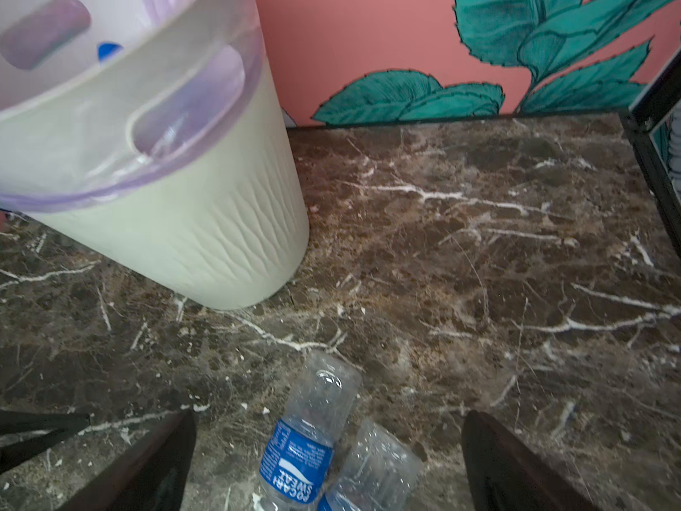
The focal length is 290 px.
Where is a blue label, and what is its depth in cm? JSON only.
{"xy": [296, 458], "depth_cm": 25.9}
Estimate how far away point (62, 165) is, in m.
0.159
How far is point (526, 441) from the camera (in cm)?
28.6
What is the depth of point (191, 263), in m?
0.277
